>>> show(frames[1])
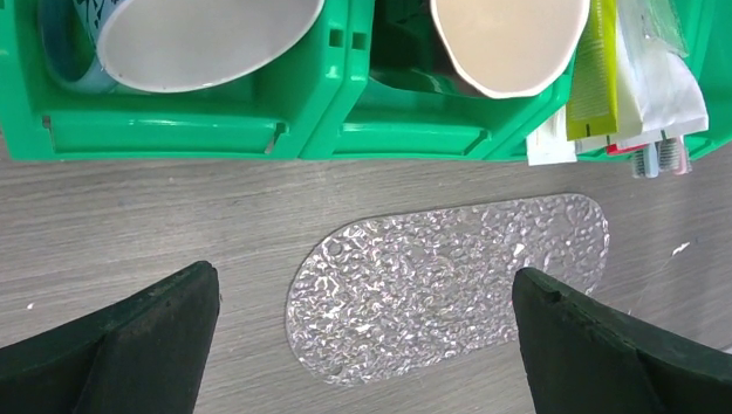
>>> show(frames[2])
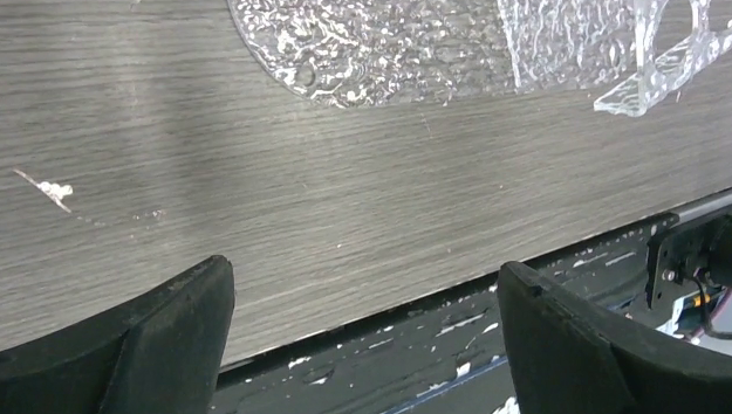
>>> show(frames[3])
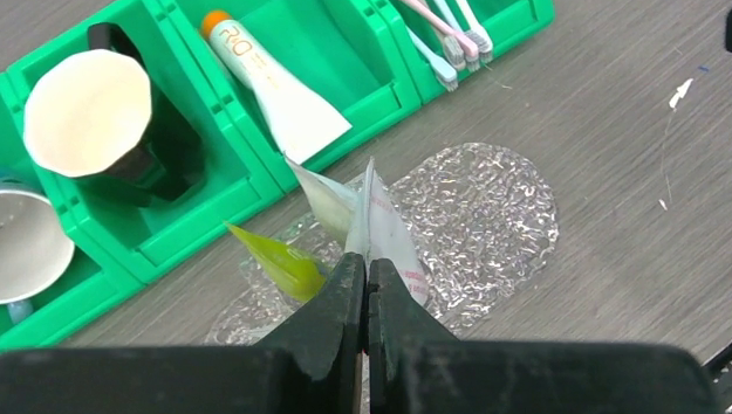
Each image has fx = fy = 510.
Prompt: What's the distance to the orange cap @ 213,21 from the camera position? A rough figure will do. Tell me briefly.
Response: 16 inches, roughly.

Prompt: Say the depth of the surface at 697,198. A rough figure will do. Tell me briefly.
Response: Approximately 14 inches.

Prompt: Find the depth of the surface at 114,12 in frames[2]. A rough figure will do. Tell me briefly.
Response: About 7 inches.

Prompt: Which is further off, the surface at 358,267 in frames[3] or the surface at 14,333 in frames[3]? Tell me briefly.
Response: The surface at 14,333 in frames[3], it's more distant.

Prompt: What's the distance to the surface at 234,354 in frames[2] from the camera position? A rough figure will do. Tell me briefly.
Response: Somewhere near 10 inches.

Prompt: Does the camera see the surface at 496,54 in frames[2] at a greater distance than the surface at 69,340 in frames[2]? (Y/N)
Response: Y

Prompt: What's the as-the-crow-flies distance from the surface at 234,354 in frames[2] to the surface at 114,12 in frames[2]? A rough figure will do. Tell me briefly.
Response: 6 inches

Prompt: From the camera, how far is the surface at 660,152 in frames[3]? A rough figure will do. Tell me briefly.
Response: Its depth is about 15 inches.

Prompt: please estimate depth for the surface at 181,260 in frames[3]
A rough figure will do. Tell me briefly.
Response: Maybe 14 inches.

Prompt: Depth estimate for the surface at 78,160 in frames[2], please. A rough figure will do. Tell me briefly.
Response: Roughly 8 inches.

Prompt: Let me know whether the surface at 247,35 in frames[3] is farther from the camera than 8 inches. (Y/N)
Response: Y

